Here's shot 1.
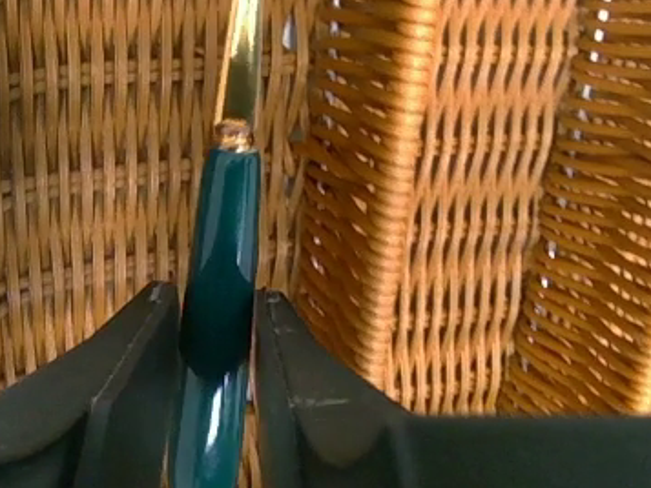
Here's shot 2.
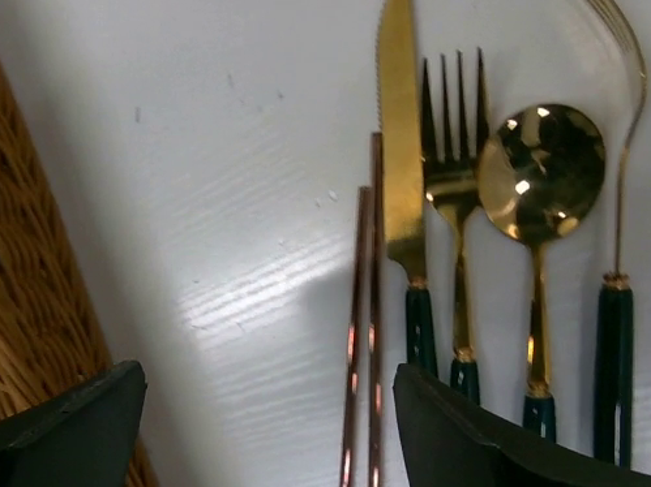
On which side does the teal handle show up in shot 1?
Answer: Left.
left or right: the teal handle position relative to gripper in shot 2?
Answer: Right.
